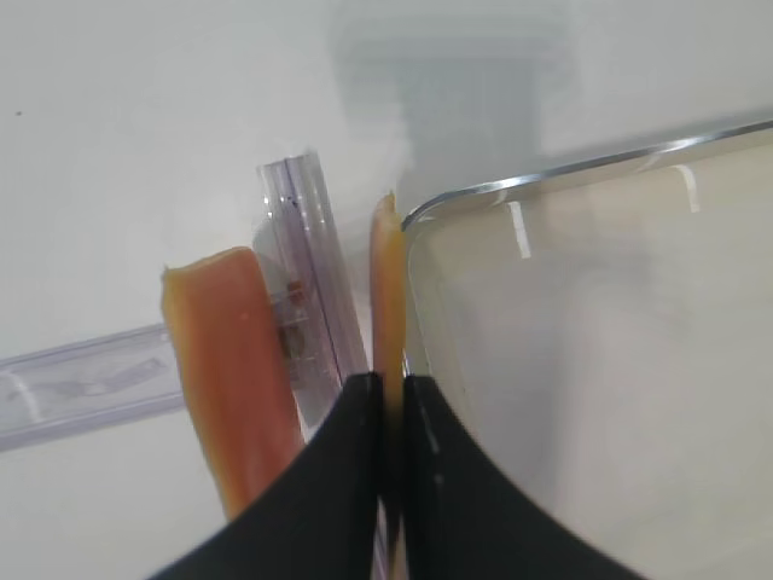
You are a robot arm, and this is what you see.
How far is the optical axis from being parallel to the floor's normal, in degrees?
14 degrees.
